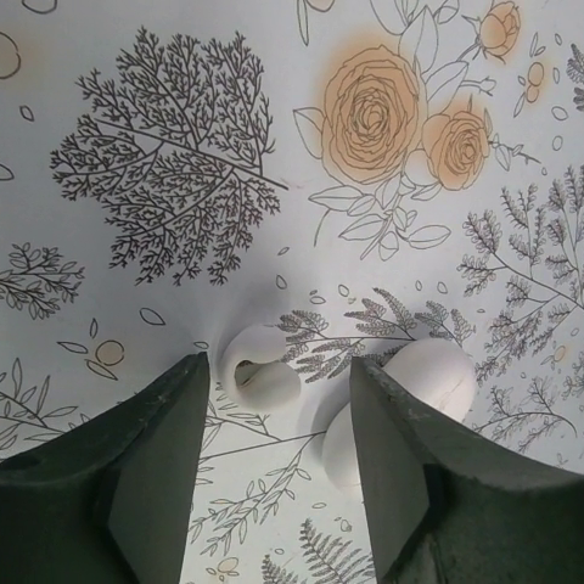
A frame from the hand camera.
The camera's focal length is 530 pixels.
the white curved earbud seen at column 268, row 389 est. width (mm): 19
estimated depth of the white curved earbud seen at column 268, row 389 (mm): 160
